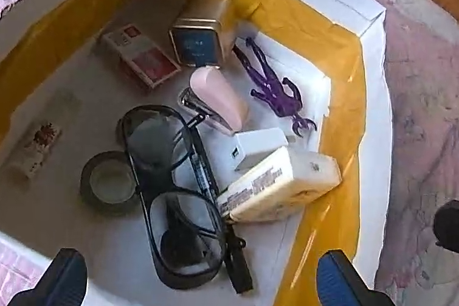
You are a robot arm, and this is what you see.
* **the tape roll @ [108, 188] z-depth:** 26.3 cm
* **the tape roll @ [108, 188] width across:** 4.1 cm
